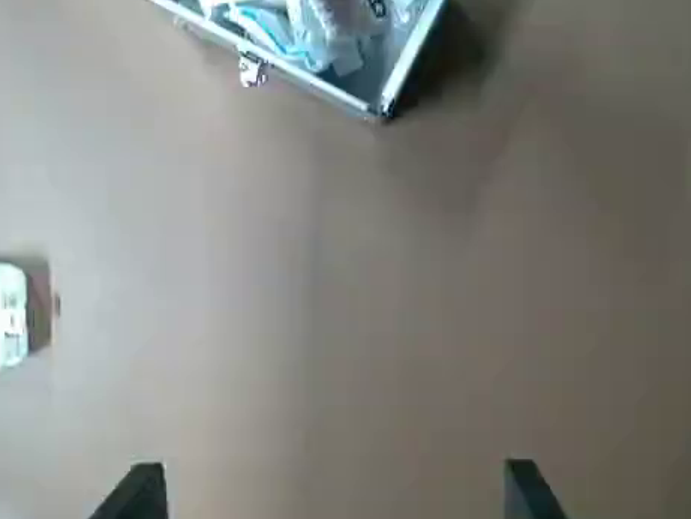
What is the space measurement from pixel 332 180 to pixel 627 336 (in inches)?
14.49

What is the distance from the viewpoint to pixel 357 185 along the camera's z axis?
622 millimetres

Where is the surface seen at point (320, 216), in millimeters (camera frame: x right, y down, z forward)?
(-27, -46, 629)

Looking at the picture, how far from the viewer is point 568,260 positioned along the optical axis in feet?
2.03

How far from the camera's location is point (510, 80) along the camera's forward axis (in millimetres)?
598

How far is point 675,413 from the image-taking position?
0.64m

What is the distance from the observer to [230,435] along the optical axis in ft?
2.19

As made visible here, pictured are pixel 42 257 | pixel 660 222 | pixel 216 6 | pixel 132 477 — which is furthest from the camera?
pixel 42 257

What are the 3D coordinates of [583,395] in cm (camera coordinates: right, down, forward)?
(26.9, 15.3, 63.9)

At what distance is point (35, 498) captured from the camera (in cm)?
69.4

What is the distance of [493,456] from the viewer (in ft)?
2.15

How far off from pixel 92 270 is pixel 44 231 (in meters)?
0.07

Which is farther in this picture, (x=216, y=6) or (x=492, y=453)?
(x=492, y=453)

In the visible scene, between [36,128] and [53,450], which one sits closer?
[36,128]

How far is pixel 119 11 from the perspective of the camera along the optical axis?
61.2 cm

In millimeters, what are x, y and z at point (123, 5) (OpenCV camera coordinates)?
(-230, -264, 611)

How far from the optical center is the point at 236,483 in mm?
677

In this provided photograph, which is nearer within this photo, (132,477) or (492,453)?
(132,477)

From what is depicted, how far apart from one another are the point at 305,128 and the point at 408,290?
0.21m

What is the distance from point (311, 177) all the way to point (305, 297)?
0.429 ft

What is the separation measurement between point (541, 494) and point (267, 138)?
0.55 metres

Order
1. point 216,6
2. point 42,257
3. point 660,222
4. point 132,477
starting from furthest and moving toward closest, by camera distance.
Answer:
point 42,257, point 660,222, point 216,6, point 132,477

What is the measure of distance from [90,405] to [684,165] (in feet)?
2.32
